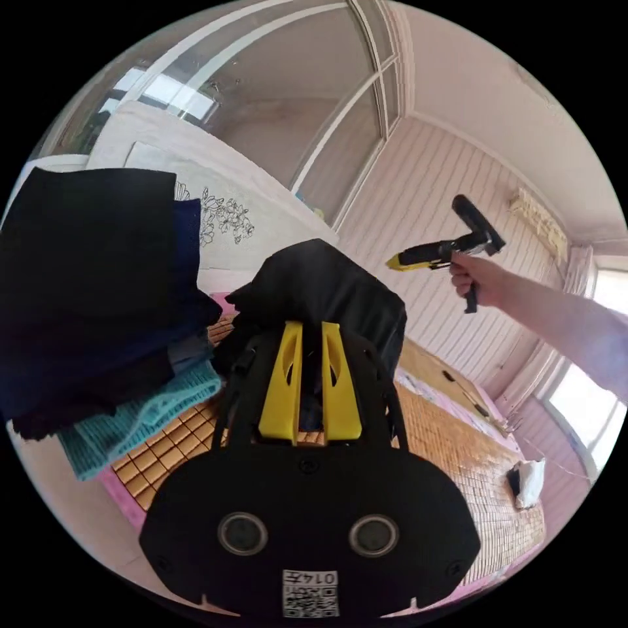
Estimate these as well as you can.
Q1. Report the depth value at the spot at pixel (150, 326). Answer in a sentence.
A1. Its depth is about 150 mm.

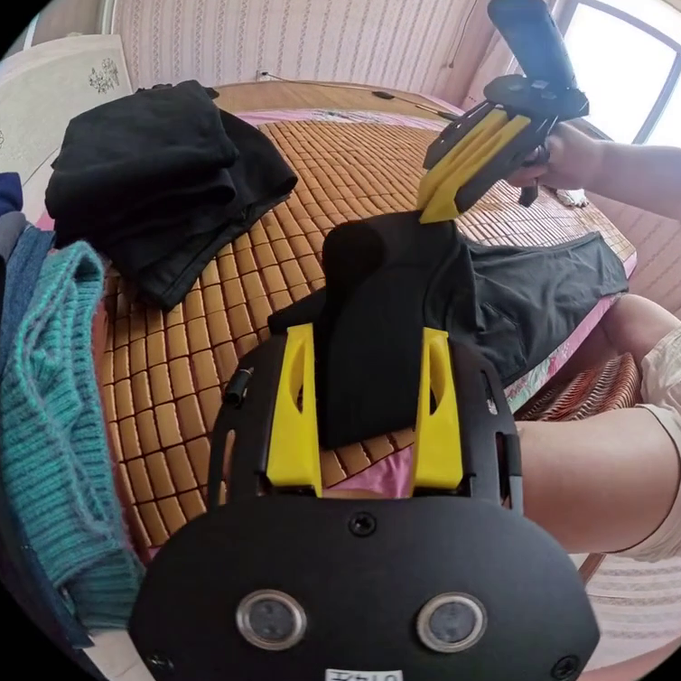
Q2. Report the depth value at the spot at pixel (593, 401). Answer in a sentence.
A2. Its depth is about 332 mm.

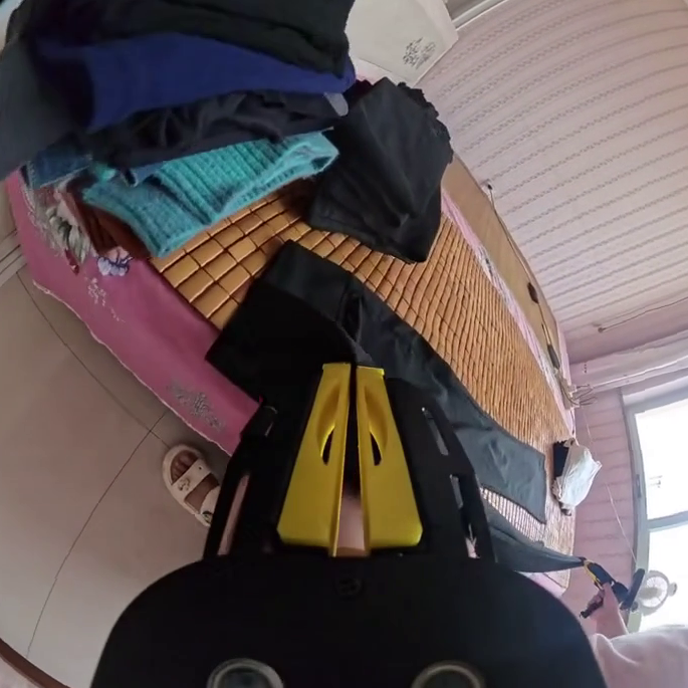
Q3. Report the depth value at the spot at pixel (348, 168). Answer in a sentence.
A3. Its depth is about 359 mm.

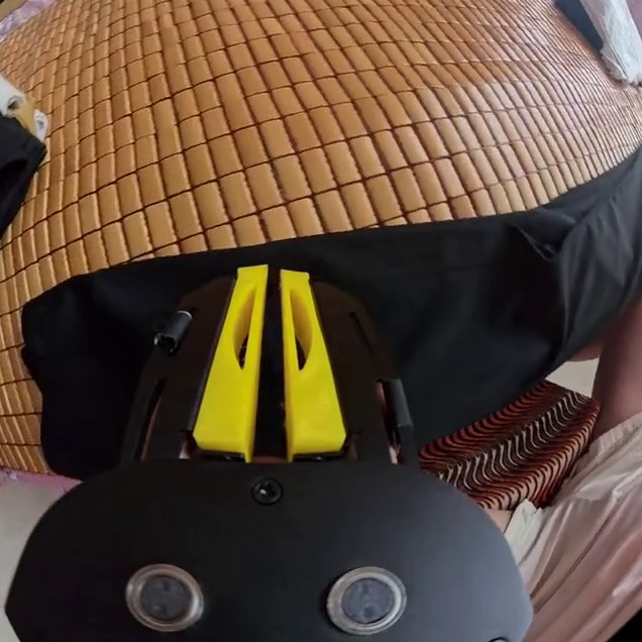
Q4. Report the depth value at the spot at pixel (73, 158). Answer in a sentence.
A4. Its depth is about 200 mm.

